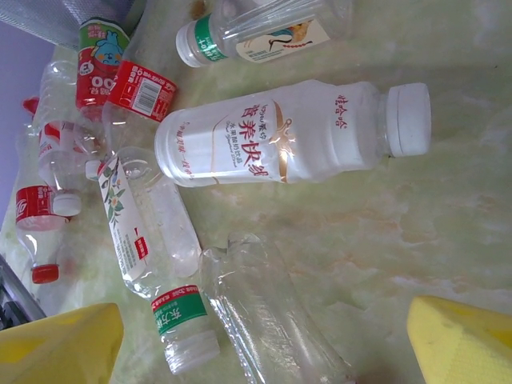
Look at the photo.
### Tell me how the hand must move, in its own frame, to be at the white bottle near (312, 130). (in mm) No need to be exact. Count right and up and forward as positive.
+29, +29, +110

